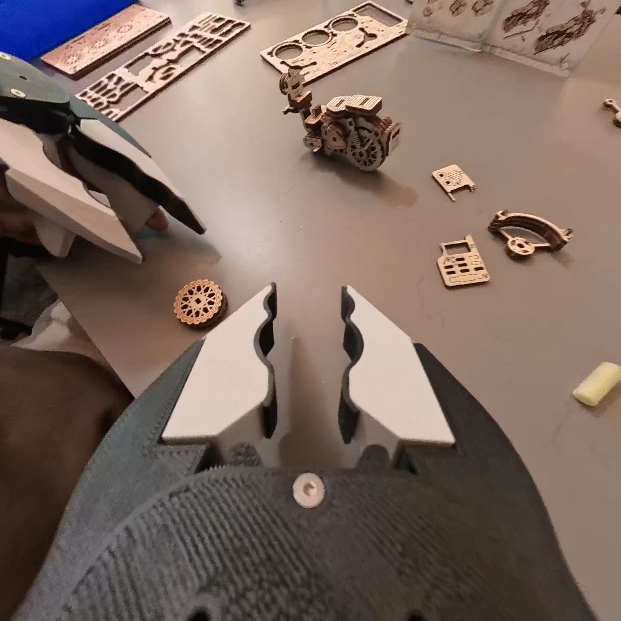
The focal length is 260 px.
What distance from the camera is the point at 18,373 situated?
16.9cm

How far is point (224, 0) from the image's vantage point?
1.285 ft

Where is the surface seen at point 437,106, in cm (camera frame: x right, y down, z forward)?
(12.1, -19.5, 24.8)

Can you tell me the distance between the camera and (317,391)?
15.6 centimetres

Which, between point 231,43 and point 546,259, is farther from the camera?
point 231,43

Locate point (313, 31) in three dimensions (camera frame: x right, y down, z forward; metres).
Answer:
(0.003, -0.346, 0.323)

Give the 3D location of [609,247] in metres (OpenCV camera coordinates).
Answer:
(0.199, -0.042, 0.173)

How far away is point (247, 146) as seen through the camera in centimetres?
25.3

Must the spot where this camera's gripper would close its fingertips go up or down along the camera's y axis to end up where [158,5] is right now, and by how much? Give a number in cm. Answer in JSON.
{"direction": "up", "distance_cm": 46.1}

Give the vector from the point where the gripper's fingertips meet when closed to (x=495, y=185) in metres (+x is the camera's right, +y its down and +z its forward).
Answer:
(0.145, -0.083, 0.051)

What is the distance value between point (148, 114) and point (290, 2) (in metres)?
0.274

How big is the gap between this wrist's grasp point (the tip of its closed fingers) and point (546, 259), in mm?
161

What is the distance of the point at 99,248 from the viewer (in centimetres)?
21.8

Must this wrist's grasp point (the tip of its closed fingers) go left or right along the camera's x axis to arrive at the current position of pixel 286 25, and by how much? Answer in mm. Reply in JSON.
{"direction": "left", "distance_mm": 32}

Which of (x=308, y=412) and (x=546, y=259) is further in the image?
(x=546, y=259)

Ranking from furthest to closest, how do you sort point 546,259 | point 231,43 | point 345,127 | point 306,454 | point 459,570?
point 231,43
point 345,127
point 546,259
point 306,454
point 459,570

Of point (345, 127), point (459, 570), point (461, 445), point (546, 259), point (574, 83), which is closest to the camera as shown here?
point (459, 570)

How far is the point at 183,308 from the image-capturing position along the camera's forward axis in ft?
0.589

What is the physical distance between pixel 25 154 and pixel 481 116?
13.06 inches

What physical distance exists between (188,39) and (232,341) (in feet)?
1.535

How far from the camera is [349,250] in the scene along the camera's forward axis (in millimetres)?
194

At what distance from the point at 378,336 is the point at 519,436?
0.109m

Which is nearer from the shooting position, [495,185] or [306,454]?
[306,454]

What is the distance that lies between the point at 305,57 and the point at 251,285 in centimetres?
29.8

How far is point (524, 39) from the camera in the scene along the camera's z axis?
0.252 m

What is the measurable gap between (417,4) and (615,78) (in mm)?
201

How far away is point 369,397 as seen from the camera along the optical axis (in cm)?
7.3
